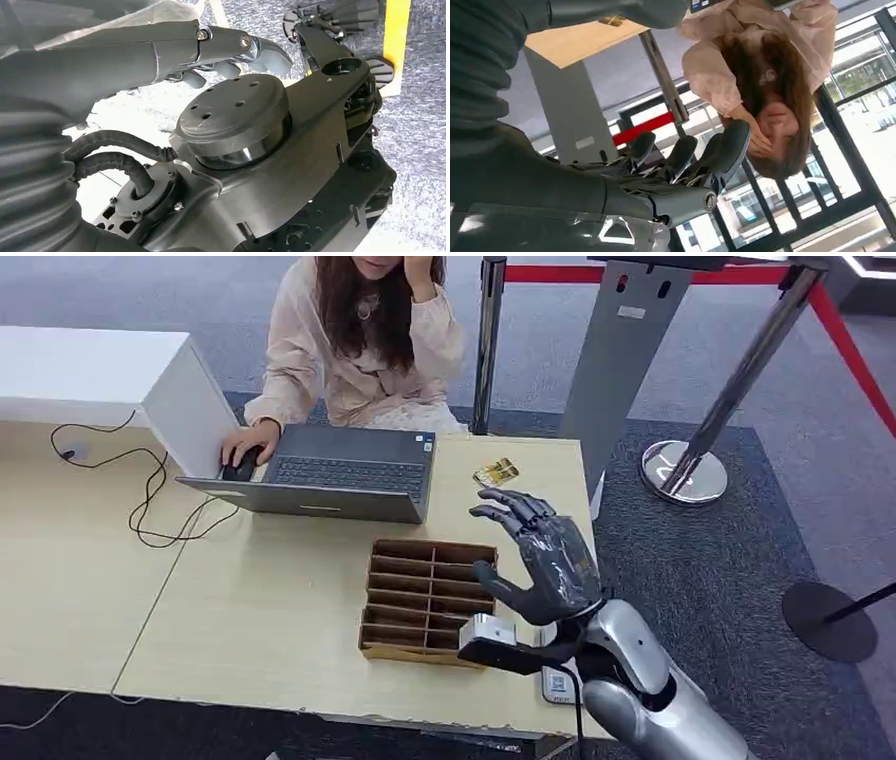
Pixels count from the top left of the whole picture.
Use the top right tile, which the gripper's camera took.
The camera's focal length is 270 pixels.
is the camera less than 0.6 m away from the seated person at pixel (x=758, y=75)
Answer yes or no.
no

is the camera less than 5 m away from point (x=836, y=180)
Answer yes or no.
yes

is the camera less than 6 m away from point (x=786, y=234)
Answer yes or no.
yes

